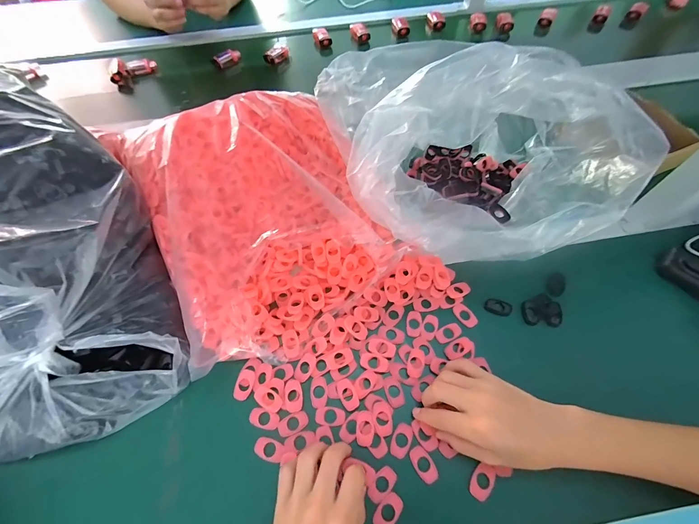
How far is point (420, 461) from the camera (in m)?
0.307
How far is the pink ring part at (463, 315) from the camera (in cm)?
38.4
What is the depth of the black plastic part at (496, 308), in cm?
39.0
